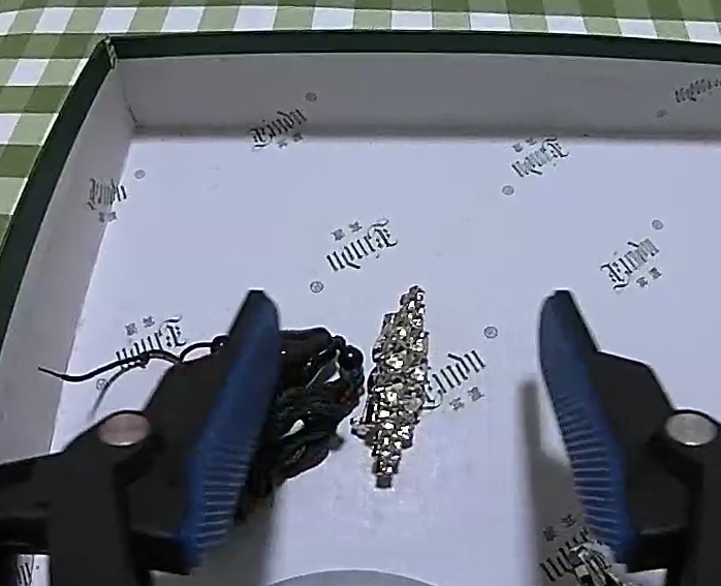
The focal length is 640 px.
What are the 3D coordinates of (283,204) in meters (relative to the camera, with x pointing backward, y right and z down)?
(-0.172, -0.021, -0.024)

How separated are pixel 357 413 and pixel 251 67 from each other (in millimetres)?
97

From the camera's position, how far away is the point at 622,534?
0.07m

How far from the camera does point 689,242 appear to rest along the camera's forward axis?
162mm

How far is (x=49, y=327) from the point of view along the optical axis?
0.14 meters

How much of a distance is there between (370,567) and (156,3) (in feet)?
0.69

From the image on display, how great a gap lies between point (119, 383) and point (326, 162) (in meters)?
0.08

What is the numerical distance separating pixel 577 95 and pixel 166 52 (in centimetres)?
11.9

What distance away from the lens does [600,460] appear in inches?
3.24

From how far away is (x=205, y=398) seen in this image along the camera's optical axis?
92mm

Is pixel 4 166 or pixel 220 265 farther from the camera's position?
pixel 4 166

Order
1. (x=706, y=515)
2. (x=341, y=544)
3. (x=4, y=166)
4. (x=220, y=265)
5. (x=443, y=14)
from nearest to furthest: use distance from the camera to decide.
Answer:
1. (x=706, y=515)
2. (x=341, y=544)
3. (x=220, y=265)
4. (x=4, y=166)
5. (x=443, y=14)

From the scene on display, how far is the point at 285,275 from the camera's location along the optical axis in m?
0.16

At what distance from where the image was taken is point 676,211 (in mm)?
166

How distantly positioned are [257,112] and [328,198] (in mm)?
35

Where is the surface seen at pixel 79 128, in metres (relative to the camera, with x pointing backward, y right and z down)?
(-0.153, -0.075, -0.040)

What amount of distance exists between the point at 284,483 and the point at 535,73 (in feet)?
0.41

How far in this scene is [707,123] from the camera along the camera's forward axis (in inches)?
6.90

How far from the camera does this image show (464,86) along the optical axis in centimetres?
16.9

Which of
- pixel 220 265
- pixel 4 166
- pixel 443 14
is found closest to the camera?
pixel 220 265

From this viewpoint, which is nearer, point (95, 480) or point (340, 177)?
point (95, 480)

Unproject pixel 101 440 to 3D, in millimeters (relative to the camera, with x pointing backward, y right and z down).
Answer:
(-80, -35, 21)
